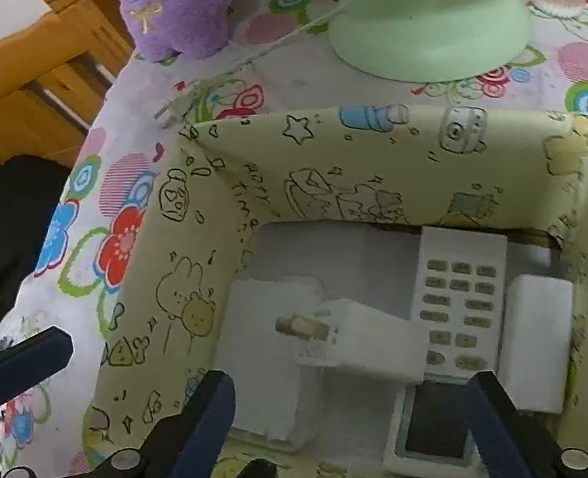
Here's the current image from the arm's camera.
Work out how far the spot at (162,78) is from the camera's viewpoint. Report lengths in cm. Depth: 39.4 cm.
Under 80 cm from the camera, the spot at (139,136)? Yes.
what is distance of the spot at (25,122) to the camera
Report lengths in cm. About 67.6 cm.
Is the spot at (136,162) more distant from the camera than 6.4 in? Yes.
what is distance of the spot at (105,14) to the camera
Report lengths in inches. I'd estimate 16.0 in.
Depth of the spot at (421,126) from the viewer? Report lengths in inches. Depth: 5.6 in.
